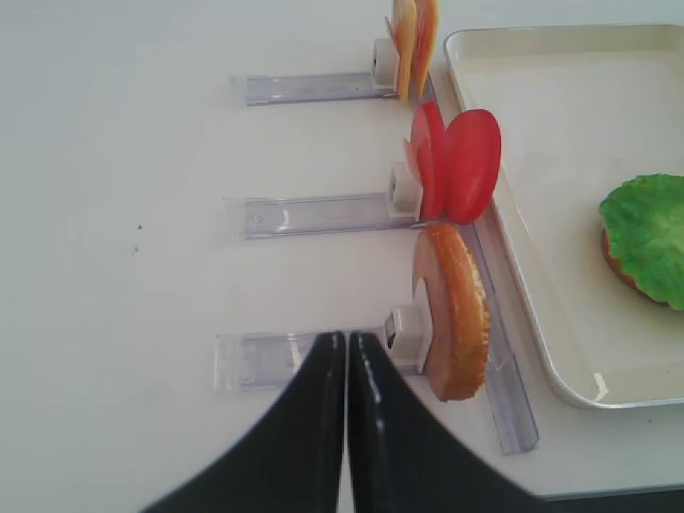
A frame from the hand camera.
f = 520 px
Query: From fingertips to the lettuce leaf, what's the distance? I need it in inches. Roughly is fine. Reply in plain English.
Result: 13 inches from the fingertips.
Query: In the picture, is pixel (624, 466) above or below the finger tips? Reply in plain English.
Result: Pixel (624, 466) appears below the finger tips in the picture.
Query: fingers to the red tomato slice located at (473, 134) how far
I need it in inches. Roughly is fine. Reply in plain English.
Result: Approximately 10 inches.
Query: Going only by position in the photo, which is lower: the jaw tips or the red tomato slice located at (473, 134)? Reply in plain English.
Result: In the photo, the jaw tips appear lower than the red tomato slice located at (473, 134).
